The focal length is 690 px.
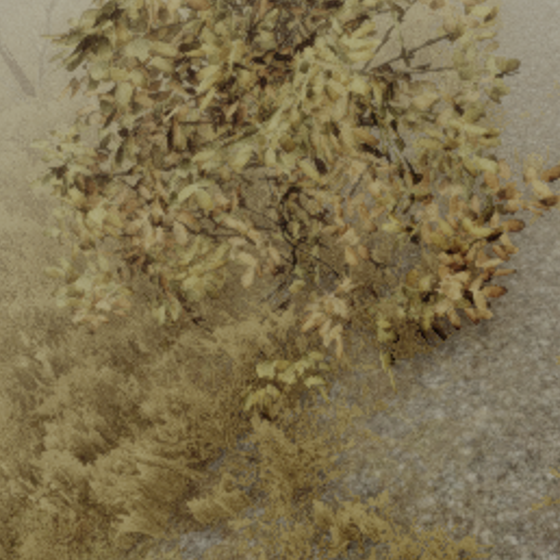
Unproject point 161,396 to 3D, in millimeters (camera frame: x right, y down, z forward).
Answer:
(-777, 790, 4891)

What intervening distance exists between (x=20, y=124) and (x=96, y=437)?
19.5 ft

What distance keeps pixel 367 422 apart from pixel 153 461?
138cm

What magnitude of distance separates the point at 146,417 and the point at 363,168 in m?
2.40

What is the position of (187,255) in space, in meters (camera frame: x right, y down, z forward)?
(-0.59, -0.17, 4.75)

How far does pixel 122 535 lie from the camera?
4502mm

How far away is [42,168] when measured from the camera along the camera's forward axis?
7848 millimetres

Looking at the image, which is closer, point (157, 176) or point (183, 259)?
point (157, 176)

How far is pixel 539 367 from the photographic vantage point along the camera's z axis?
4343 millimetres

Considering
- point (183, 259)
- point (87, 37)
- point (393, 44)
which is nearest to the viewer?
point (87, 37)

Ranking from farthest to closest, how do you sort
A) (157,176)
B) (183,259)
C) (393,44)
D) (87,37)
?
(393,44), (183,259), (157,176), (87,37)

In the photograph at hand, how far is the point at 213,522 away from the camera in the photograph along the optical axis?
432 centimetres

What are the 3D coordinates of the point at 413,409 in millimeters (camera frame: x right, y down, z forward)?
(881, 829, 4422)

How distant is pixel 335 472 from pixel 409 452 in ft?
1.67

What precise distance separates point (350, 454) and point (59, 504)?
1941 millimetres

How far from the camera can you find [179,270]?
17.6 feet

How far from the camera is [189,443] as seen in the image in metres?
4.71

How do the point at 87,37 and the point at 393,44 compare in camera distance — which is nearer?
the point at 87,37

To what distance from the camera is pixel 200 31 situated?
11.2 ft

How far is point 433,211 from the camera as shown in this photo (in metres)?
4.16

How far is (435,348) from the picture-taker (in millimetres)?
4740

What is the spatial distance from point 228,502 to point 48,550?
1.12 m

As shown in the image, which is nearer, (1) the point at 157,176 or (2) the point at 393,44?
(1) the point at 157,176
